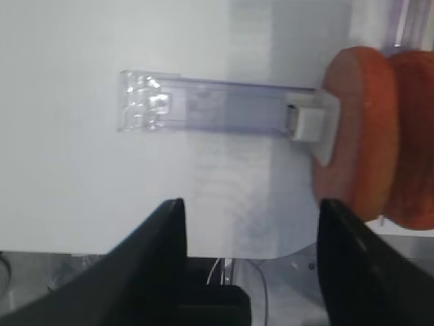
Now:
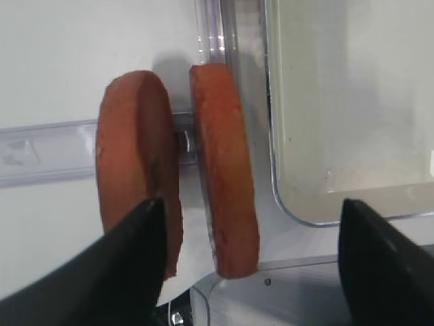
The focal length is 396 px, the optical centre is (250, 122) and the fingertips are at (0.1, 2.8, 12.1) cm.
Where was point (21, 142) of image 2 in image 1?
[208, 93]
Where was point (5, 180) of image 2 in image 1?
[185, 124]
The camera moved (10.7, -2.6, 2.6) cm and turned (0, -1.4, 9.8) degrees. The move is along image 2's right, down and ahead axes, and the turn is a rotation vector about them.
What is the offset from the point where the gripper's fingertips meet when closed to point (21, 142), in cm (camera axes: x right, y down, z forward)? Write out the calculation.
Match in image 1: (208, 93)
Lens distortion: small
Corrected for the turn = (208, 93) rotated by (0, 1.4, -9.8) degrees = (213, 100)
Disparity in x = 213 - 21 = 192 px
Pixels from centre = 213 - 250 = -37 px
Depth = (focal length * move right - pixels from centre * move ahead) / disparity = (396 * 10.7 - (-37) * 2.6) / 192 = (4237.2 - (-96.2)) / 192 = 4333.4 / 192 = 22.6 cm
Right of the camera ~ -12.9 cm
Down from the camera ~ 1.1 cm
From the fingertips = (right, down, depth) - fingertips = (-12.9, 1.1, 22.6) - (0.1, 2.8, 12.1) = (-13.0, -1.7, 10.5) cm
If I closed now, would that point be between the fingertips? no
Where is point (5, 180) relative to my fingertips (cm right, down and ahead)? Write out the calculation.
Match in image 1: (185, 124)
Lens distortion: small
Corrected for the turn = (185, 124) rotated by (0, 1.4, -9.8) degrees = (196, 134)
Disparity in x = 196 - 5 = 191 px
Pixels from centre = 196 - 250 = -54 px
Depth = (focal length * move right - pixels from centre * move ahead) / disparity = (396 * 10.7 - (-54) * 2.6) / 191 = (4237.2 - (-140.4)) / 191 = 4377.6 / 191 = 22.9 cm
Right of the camera ~ -14.0 cm
Down from the camera ~ 3.3 cm
From the fingertips = (right, down, depth) - fingertips = (-14.0, 3.3, 22.9) - (0.1, 2.8, 12.1) = (-14.1, 0.5, 10.8) cm
If I closed now, would that point be between the fingertips? no
